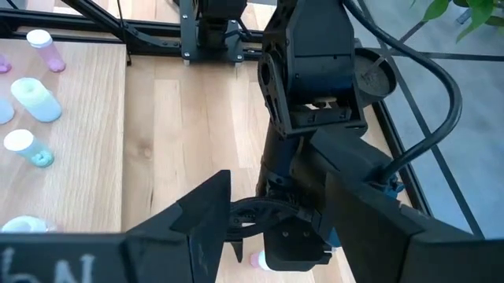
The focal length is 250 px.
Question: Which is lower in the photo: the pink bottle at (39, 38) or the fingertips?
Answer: the fingertips

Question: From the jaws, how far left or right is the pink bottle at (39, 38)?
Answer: 31.0 cm to the left

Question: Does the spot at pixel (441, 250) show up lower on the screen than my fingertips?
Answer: yes

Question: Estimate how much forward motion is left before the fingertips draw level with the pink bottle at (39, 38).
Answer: ~27.9 cm

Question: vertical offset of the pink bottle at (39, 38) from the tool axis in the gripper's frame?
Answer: 6.8 cm up

